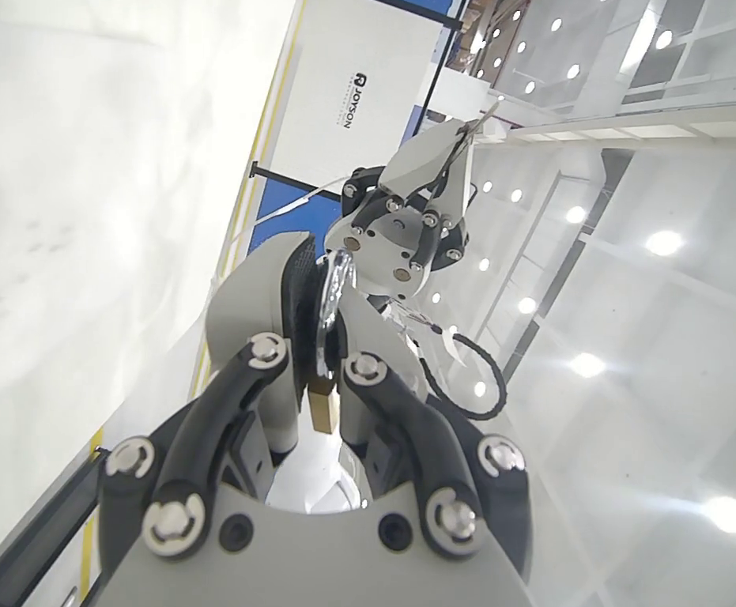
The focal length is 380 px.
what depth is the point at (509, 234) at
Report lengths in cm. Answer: 729.7 cm.
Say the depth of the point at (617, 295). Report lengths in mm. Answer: 5638 mm.
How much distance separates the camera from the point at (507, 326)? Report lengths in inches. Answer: 283.5 in.
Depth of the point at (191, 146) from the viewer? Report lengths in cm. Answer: 31.9 cm.
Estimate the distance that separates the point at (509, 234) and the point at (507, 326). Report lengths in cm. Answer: 172.4 cm.
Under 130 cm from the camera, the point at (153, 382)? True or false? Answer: False.
